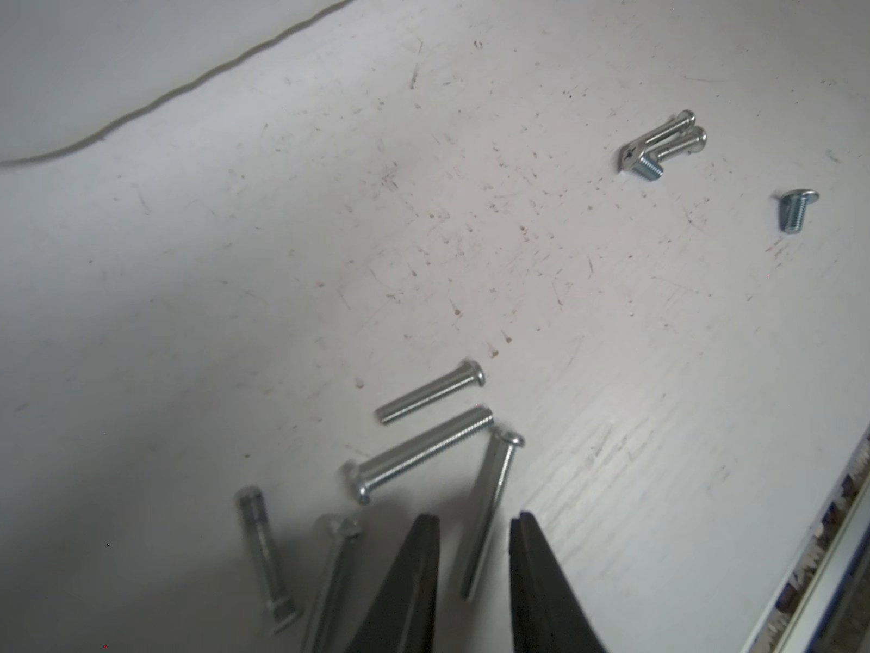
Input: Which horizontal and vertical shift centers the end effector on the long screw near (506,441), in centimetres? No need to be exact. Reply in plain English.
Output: Jog 1 cm to the right and 1 cm up.
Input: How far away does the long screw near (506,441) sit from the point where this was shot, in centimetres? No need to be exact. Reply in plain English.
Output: It's 11 cm away.
